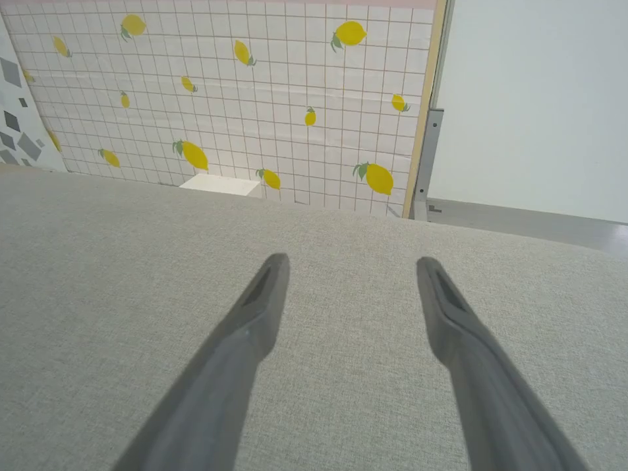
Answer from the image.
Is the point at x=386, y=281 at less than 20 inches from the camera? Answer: Yes
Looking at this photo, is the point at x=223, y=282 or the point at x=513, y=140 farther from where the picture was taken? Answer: point at x=513, y=140
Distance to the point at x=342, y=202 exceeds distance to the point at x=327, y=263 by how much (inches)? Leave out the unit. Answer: 25.6
